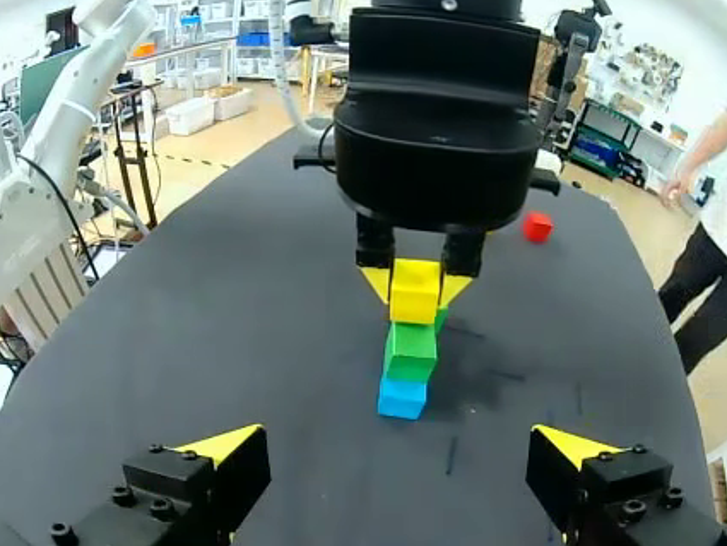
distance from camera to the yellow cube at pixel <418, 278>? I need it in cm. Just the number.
23.1
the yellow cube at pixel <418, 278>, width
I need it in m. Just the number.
0.030
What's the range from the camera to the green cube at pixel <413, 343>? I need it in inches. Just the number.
9.3
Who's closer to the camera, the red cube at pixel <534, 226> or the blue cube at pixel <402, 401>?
blue cube
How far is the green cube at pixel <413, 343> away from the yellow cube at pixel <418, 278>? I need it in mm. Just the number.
43
